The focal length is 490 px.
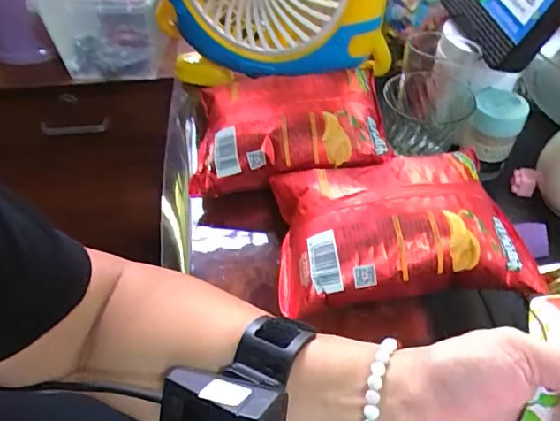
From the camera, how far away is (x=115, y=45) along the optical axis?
728mm

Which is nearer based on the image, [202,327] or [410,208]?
[202,327]

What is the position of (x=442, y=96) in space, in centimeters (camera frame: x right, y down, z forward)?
(16.0, -11.2, 48.5)

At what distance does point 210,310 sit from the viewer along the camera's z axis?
0.305m

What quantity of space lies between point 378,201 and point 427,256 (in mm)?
52

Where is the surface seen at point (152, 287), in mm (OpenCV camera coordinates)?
(-83, 50, 320)

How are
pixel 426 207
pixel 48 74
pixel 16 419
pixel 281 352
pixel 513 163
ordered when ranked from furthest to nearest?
pixel 48 74, pixel 513 163, pixel 16 419, pixel 426 207, pixel 281 352

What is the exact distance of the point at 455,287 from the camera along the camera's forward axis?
14.05 inches

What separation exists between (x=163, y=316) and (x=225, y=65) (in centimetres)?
33.6

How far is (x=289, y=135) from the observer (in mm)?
420

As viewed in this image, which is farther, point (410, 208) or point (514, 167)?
point (514, 167)

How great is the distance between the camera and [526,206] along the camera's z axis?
1.567 feet

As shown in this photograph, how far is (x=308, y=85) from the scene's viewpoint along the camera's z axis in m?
0.434

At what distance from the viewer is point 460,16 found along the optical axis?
473 millimetres

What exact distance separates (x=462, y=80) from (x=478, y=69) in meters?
0.019

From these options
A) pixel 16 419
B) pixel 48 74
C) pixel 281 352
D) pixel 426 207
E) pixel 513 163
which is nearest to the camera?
pixel 281 352

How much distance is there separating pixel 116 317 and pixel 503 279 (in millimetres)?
261

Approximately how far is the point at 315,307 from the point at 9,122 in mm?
609

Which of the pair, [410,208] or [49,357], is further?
[410,208]

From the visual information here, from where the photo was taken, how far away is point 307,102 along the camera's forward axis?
43.3 cm

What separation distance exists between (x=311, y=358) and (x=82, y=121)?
599 millimetres

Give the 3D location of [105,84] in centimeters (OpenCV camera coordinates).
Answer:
(-24.5, -17.6, 68.8)

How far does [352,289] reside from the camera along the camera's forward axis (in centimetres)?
34.4
